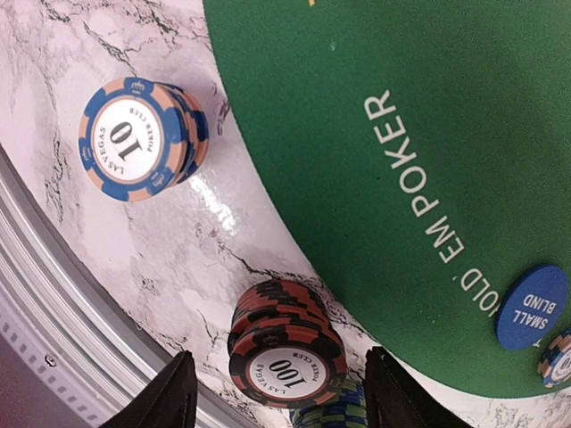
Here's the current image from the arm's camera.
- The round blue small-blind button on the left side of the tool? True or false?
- False
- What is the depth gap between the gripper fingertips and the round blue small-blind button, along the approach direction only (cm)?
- 1.5 centimeters
